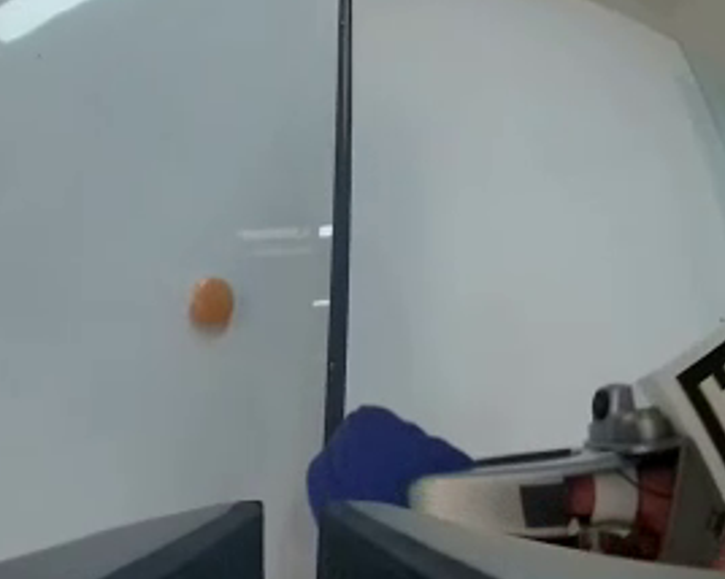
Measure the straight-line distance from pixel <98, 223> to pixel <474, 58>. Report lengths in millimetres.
1045mm
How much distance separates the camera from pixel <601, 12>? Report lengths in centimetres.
122cm
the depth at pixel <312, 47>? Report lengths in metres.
0.39m
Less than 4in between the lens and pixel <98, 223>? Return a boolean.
false
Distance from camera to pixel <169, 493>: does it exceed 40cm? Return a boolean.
false
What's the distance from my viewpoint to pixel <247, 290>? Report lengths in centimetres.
28cm
